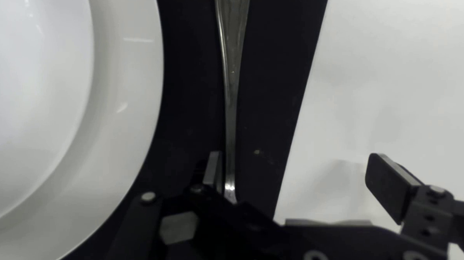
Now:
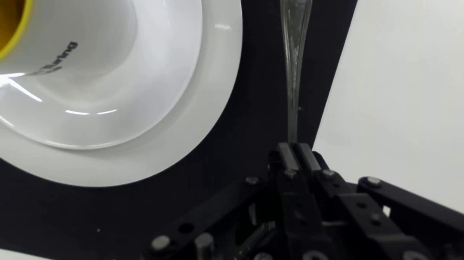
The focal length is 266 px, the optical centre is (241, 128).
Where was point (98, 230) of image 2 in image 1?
out of view
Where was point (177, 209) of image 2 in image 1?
out of view
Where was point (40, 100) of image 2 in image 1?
out of view
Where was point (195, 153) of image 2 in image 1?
[109, 225]
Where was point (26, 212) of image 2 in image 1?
out of view
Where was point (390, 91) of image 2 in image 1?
[373, 125]
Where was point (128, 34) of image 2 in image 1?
out of view
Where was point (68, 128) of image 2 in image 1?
out of view
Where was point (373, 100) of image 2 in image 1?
[352, 137]
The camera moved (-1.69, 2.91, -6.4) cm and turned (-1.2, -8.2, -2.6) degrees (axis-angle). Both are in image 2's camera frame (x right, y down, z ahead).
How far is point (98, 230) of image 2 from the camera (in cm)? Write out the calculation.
Same point in image 1: out of view, so can't triangulate
Depth by eye ≈ 25.4 cm
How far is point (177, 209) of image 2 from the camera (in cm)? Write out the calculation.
Same point in image 1: out of view, so can't triangulate
Depth by eye ≈ 24.6 cm
